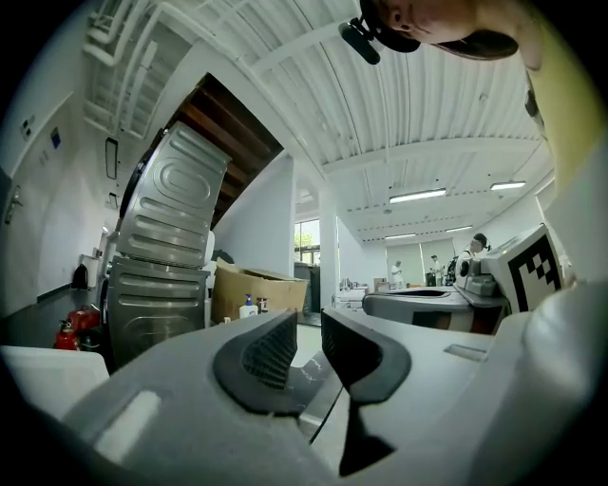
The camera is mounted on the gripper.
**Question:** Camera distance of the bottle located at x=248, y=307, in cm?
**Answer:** The depth is 59 cm.

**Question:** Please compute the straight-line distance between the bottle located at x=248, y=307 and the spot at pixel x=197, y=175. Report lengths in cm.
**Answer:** Roughly 82 cm.

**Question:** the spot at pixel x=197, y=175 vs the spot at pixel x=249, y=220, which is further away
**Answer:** The farther one is the spot at pixel x=249, y=220.

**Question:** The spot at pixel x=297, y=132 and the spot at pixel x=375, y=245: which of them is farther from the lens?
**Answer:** It would be the spot at pixel x=375, y=245.

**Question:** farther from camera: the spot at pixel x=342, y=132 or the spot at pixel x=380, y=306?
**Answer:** The spot at pixel x=342, y=132 is deeper.

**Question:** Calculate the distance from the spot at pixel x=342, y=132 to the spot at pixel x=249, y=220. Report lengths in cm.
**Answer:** My estimate is 173 cm.

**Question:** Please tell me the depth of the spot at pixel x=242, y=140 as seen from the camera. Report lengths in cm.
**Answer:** Its depth is about 147 cm.

